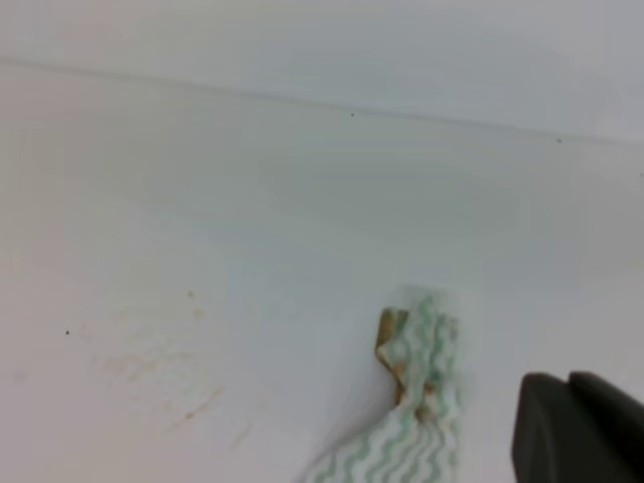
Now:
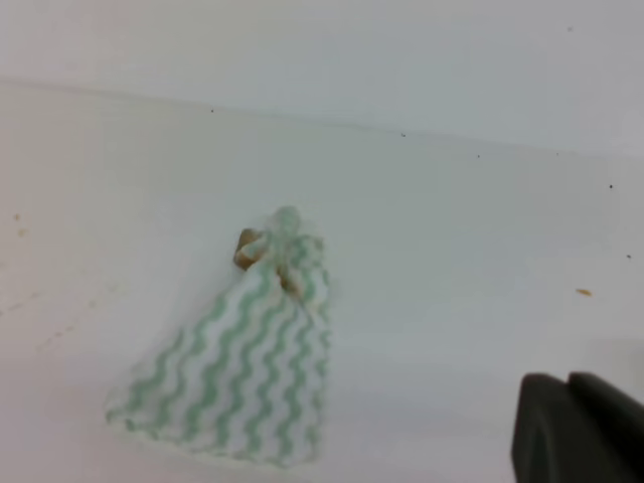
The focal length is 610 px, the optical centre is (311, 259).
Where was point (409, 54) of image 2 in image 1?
[571, 73]
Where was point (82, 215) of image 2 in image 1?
[240, 294]
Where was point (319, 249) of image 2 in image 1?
[454, 339]
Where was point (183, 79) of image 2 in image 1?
[321, 91]
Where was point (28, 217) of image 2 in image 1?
[197, 299]
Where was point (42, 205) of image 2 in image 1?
[207, 282]
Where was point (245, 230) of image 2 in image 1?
[384, 312]
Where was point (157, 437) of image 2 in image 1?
out of view
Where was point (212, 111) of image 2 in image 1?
[351, 121]
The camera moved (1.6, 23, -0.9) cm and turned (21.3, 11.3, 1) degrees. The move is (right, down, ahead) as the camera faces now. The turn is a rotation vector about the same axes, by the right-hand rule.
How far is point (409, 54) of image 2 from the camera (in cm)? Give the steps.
Same point in image 1: (571, 73)
Lens distortion: small
Corrected for the turn = (571, 73) rotated by (-21.3, -11.3, -1) degrees = (429, 307)
Disparity in y = 307 - 54 = 253 px
Pixels from centre = 307 - 259 = 48 px
Depth = (focal length · move down - pixels from centre · move ahead) / disparity = (610 · 23 - 48 · (-0.9)) / 253 = (14030 - (-43.2)) / 253 = 14073.2 / 253 = 55.6 cm
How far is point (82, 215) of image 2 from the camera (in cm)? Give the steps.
Same point in image 1: (240, 294)
Lens distortion: small
Corrected for the turn = (240, 294) rotated by (-21.3, -11.3, -1) degrees = (101, 549)
Disparity in y = 549 - 215 = 334 px
Pixels from centre = 549 - 259 = 290 px
Depth = (focal length · move down - pixels from centre · move ahead) / disparity = (610 · 23 - 290 · (-0.9)) / 334 = (14030 - (-261)) / 334 = 14291 / 334 = 42.8 cm
